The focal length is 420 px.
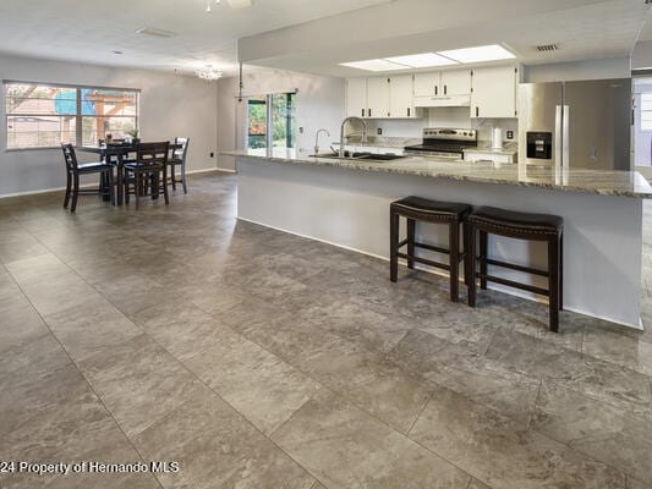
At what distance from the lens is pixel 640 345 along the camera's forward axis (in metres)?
2.35

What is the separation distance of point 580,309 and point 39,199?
7971 mm

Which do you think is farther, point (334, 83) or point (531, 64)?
point (334, 83)

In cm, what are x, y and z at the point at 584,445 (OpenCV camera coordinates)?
(99, 77, 160)

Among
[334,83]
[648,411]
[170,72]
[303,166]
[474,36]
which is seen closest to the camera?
[648,411]

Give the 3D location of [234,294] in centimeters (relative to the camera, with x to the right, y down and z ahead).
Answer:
(-68, 37, 317)

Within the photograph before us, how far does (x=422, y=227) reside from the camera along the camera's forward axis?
11.8 ft

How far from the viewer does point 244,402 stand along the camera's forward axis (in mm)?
1889

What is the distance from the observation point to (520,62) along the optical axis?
497cm

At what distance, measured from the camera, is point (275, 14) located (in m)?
4.23

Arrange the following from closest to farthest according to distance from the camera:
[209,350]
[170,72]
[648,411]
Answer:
[648,411] < [209,350] < [170,72]

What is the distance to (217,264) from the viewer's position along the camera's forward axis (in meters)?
3.87

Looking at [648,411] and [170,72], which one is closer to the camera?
[648,411]

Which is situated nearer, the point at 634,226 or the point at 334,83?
the point at 634,226

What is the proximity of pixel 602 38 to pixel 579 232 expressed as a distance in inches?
88.9

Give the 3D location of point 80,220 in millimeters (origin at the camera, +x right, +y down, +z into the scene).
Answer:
(-3257, -316, 5660)

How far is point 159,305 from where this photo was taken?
298cm

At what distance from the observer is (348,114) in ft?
23.6

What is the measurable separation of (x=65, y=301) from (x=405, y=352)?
241 centimetres

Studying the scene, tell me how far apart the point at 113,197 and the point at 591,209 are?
6.45 meters

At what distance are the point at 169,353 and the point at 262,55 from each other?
4.03 meters

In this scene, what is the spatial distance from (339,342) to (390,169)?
149cm

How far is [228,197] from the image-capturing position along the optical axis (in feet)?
24.1
